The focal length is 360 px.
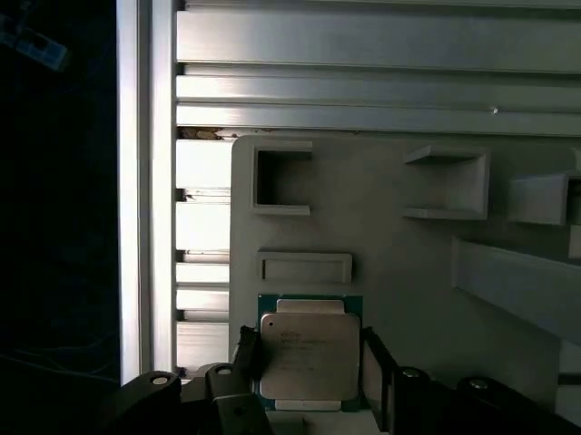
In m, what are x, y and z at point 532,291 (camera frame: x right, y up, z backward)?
(0.106, -0.029, -0.155)

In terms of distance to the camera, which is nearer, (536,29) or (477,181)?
(477,181)

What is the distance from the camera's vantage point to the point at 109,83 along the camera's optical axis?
103.1 cm

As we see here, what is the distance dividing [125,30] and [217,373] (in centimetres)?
21.6

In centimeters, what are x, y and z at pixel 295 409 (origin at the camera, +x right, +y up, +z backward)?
(0.3, -8.0, -15.5)

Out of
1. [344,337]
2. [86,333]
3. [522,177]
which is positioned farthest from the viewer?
[86,333]

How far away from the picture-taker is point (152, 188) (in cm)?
23.1

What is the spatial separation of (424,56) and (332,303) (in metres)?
0.168

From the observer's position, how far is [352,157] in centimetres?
22.3

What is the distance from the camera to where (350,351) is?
15.1cm

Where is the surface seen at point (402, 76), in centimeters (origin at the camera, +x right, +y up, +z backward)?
(7.2, 9.4, -22.6)

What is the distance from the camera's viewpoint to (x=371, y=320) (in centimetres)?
23.0

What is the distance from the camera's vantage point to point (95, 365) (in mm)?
1100

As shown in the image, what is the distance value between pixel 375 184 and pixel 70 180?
108.7cm

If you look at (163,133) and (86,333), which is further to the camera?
(86,333)

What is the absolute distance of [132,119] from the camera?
0.226 meters

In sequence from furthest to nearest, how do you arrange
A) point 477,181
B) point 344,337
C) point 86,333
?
1. point 86,333
2. point 477,181
3. point 344,337

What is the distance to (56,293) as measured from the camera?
3.549 ft

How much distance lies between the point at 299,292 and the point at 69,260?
108.2cm

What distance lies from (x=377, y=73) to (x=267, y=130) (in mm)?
78

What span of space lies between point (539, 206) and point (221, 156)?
0.190m

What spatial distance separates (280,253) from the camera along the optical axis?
21.5 centimetres

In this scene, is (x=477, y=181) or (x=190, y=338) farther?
(x=190, y=338)
